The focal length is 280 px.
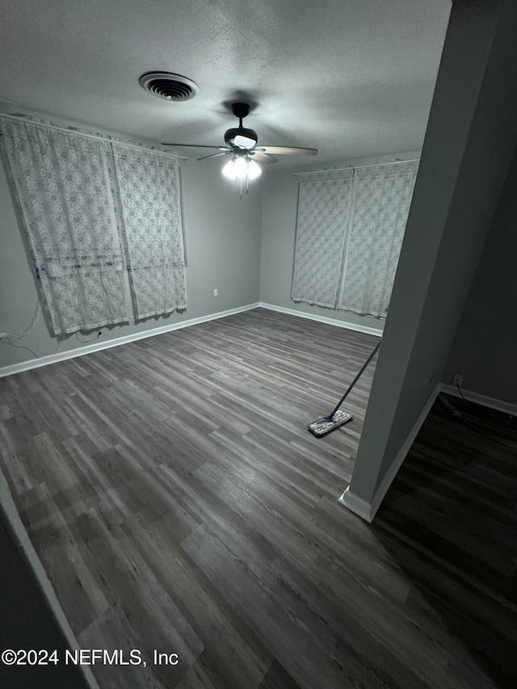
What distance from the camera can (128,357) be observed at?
3.24 m

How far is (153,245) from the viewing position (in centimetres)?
354

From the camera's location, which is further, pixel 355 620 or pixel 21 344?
pixel 21 344

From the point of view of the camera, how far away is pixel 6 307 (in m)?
2.62

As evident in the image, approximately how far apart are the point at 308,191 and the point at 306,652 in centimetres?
485

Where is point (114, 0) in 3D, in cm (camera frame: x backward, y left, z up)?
(-123, 63, 151)

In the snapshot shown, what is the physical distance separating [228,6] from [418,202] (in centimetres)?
126

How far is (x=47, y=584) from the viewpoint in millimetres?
391

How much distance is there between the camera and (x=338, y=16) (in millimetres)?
1301

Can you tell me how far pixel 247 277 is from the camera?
511cm

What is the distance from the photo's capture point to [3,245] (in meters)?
2.51

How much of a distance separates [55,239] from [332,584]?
349cm

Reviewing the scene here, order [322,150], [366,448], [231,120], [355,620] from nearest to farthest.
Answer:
[355,620] → [366,448] → [231,120] → [322,150]

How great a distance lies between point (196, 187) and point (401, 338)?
12.3 feet

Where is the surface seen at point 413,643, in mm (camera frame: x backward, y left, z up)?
(-1031, -572, -1105)

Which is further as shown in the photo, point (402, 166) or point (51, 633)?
point (402, 166)

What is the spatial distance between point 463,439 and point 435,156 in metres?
2.01

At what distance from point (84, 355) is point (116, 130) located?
2452 mm

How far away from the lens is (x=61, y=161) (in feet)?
8.68

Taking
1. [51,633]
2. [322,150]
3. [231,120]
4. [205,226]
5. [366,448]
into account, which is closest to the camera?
[51,633]

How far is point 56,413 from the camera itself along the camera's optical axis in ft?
7.33

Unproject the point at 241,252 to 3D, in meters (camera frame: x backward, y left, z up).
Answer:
(-4.84, 0.29, 1.60)

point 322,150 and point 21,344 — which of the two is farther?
point 322,150
